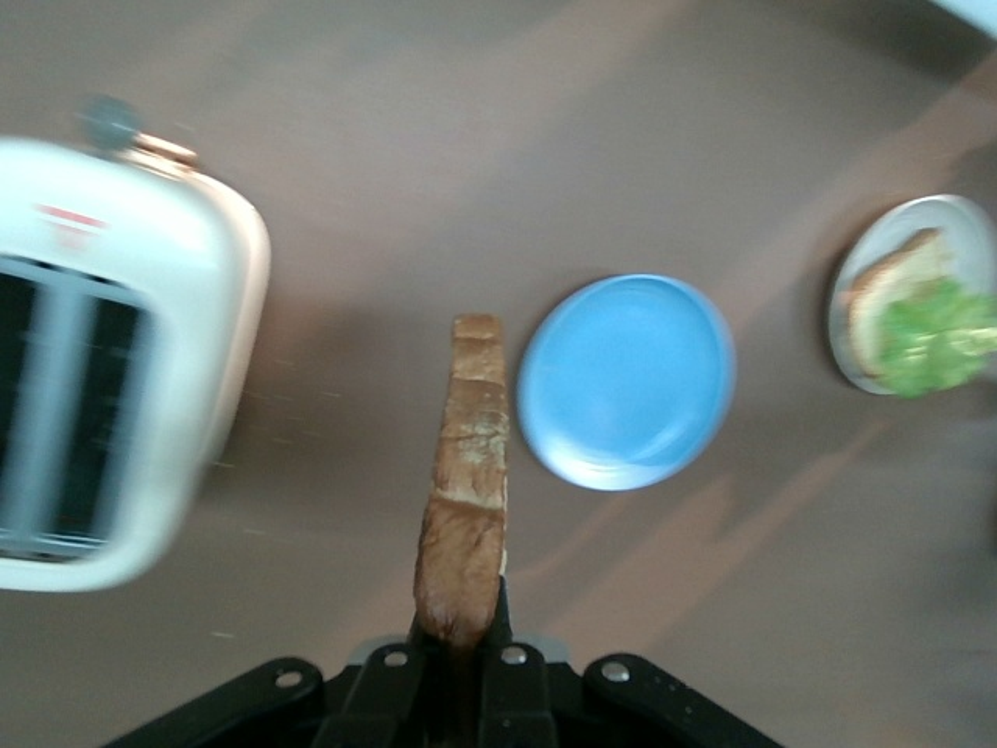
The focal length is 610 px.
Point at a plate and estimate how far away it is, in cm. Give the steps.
Location: (628, 365)
Edges: (626, 276), (626, 488)
Span in the image = 488 - 276 = 212 px
True span ≈ 19.9 cm
Distance from the camera = focal length * true span / span in the image = 610 * 19.9 / 212 = 57.3 cm
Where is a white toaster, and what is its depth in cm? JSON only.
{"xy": [136, 261], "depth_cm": 27.9}
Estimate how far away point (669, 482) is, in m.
0.609
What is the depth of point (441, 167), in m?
0.462
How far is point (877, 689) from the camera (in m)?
0.804
